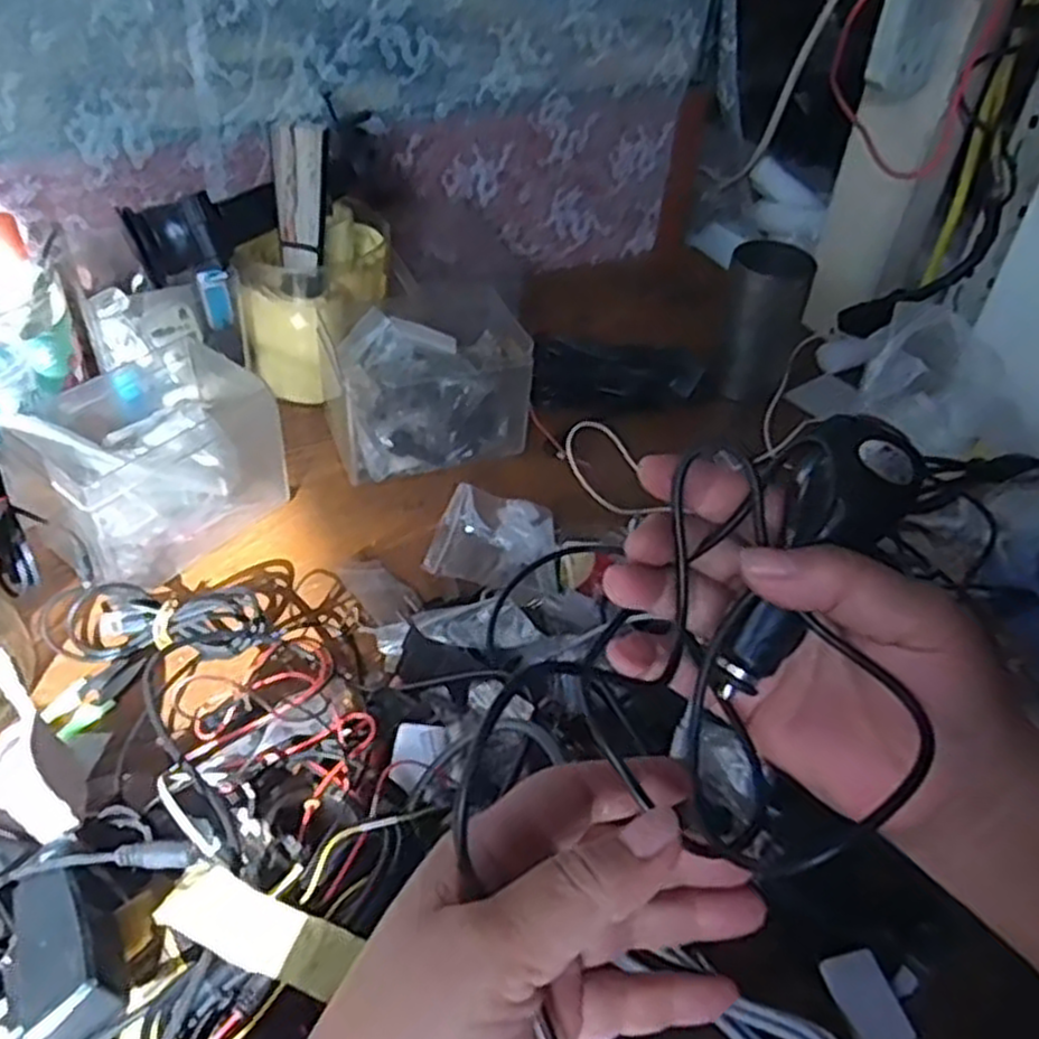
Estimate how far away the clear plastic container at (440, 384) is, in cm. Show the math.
Edge pixels: (325, 385), (532, 384)
Physical span ≈ 15.3 cm
Span in pixels = √((532 - 325)² + (385 - 384)²) = 207 px
Focal length ≈ 850 px
Depth = focal length · physical span / span in pixels = 850 · 15.3 / 207 = 62.8 cm
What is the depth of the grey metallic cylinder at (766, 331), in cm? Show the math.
Edge pixels: (777, 240), (744, 405)
Physical span ≈ 13.8 cm
Span in pixels = √((777 - 744)² + (405 - 240)²) = 168 px
Depth = focal length · physical span / span in pixels = 850 · 13.8 / 168 = 69.8 cm
